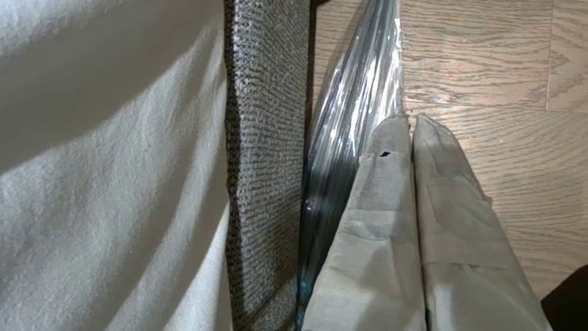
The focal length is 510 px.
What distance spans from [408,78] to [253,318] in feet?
1.16

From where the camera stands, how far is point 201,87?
8.99 inches

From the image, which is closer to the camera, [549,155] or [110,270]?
[110,270]

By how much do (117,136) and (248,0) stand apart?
14.7cm

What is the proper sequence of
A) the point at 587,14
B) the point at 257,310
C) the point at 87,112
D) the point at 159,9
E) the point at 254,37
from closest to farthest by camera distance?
the point at 87,112 → the point at 159,9 → the point at 254,37 → the point at 257,310 → the point at 587,14

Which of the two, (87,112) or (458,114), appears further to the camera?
(458,114)

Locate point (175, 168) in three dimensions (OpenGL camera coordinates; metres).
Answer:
(-0.043, -0.001, -0.198)

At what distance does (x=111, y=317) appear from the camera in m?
0.16

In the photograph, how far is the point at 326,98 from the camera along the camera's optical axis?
569 mm

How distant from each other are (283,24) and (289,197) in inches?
5.40

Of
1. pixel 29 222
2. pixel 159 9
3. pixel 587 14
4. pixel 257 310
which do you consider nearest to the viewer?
pixel 29 222

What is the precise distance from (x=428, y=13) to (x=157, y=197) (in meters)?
0.47

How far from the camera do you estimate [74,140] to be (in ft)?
0.48

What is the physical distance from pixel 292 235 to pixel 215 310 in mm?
197

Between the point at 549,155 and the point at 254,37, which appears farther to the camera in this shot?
the point at 549,155

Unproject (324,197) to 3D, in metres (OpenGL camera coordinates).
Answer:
(0.034, -0.035, -0.554)

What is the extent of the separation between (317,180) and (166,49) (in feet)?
1.22

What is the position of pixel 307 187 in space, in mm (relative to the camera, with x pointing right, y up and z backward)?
(16, -24, -554)

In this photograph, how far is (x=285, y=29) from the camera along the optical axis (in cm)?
36.0

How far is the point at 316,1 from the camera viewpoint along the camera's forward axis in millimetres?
587

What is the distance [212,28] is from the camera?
23.9 cm

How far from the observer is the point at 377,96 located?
0.56 meters

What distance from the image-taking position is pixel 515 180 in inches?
21.98
